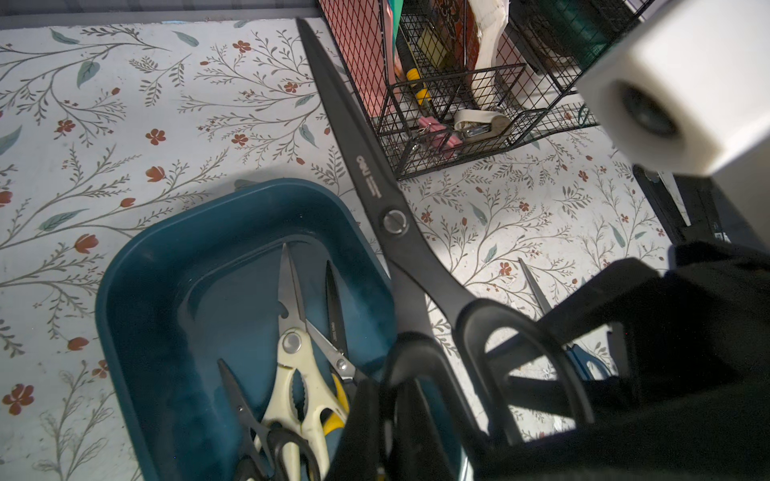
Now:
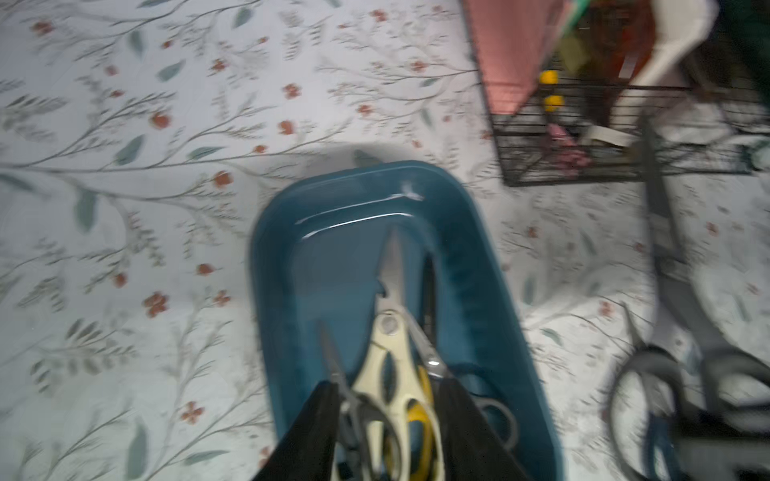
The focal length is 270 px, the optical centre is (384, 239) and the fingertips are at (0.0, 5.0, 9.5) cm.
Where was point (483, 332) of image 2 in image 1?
[386, 323]
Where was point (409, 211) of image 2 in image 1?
[301, 230]
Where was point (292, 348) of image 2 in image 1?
[187, 398]
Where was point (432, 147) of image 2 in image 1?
[317, 160]
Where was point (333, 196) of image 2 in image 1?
[203, 233]
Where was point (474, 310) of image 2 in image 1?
[374, 306]
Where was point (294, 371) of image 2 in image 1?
[192, 422]
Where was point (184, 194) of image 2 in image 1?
[41, 269]
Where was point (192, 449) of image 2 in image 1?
out of view
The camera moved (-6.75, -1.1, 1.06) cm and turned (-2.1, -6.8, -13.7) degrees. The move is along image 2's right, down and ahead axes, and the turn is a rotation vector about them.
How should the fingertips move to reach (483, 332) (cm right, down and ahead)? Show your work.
Same point in image 1: (386, 323)
Lens distortion: small
Corrected for the turn = (386, 323) rotated by (2.1, 6.8, 13.7) degrees = (399, 315)
Parallax in x = 399 − 483 = -84 px
Pixels from centre = 399 − 384 = 15 px
Depth = (focal length × move right − pixels from centre × move ahead) / parallax = (270 × (-6.75) − 15 × 1.06) / (-84) = (-1822.5 − 15.9) / (-84) = -1838.4 / (-84) = 21.9 cm
Right of the camera ≈ 8.1 cm
Down from the camera ≈ 7.0 cm
Offset = (right, down, depth) − fingertips = (8.1, 7.0, 21.9) − (0.0, 5.0, 9.5) = (8.1, 2.0, 12.4) cm
Is that point where the fingertips would close? no
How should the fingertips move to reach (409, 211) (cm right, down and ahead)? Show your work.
Same point in image 1: (301, 230)
Lens distortion: small
Corrected for the turn = (301, 230) rotated by (2.1, 6.8, 13.7) degrees = (340, 205)
Parallax in x = 340 − 409 = -69 px
Pixels from centre = 340 − 384 = -44 px
Depth = (focal length × move right − pixels from centre × move ahead) / parallax = (270 × (-6.75) − (-44) × 1.06) / (-69) = (-1822.5 − (-46.64)) / (-69) = -1775.86 / (-69) = 25.7 cm
Right of the camera ≈ 2.4 cm
Down from the camera ≈ -2.5 cm
Offset = (right, down, depth) − fingertips = (2.4, -2.5, 25.7) − (0.0, 5.0, 9.5) = (2.4, -7.5, 16.2) cm
Is that point where the fingertips would close? no
